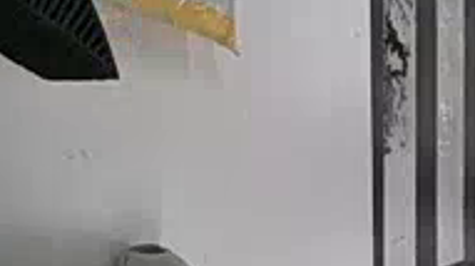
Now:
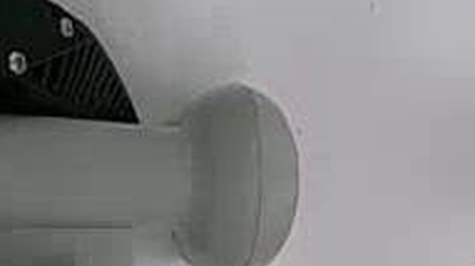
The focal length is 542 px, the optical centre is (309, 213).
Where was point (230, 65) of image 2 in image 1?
[154, 218]
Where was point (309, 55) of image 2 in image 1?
[211, 196]
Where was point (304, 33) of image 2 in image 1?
[207, 181]
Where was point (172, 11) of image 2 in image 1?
[114, 191]
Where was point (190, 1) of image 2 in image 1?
[125, 180]
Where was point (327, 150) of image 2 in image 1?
[226, 262]
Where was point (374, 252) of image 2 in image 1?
out of view
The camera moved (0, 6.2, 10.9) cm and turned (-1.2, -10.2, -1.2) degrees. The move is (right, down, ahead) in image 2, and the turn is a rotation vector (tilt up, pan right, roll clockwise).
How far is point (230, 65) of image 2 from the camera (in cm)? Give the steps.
In image 1: (154, 218)
Lens distortion: small
Without the rotation = (154, 218) rotated by (1.2, 10.2, 1.2) degrees = (254, 204)
Shift in y = 204 − 65 = 139 px
Pixels from centre = 204 − 213 = -9 px
Depth = (focal length × move down − pixels from centre × move ahead) ÷ shift = (542 × 6.2 − (-9) × 10.9) ÷ 139 = (3360.4 − (-98.1)) ÷ 139 = 3458.5 ÷ 139 = 24.9 cm
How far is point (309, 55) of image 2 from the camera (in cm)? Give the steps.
In image 1: (211, 196)
Lens distortion: small
Without the rotation = (211, 196) rotated by (1.2, 10.2, 1.2) degrees = (309, 184)
Shift in y = 184 − 55 = 129 px
Pixels from centre = 184 − 213 = -29 px
Depth = (focal length × move down − pixels from centre × move ahead) ÷ shift = (542 × 6.2 − (-29) × 10.9) ÷ 129 = (3360.4 − (-316.1)) ÷ 129 = 3676.5 ÷ 129 = 28.5 cm
